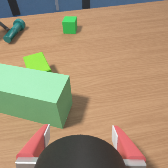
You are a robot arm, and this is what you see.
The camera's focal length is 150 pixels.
Query: Report the depth value at the bolt at (14,30). Give it in centimetres. Leave out the unit.
Result: 38.2
Query: Report the depth value at the pen at (3,25). Give it in centimetres. Leave out the unit.
Result: 42.7
Query: Report the depth value at the block at (37,62). Give it in centimetres. Leave out the unit.
Result: 25.6
Query: Report the depth value at the surface at (52,44). Give it in centimetres. Leave out the unit.
Result: 37.0
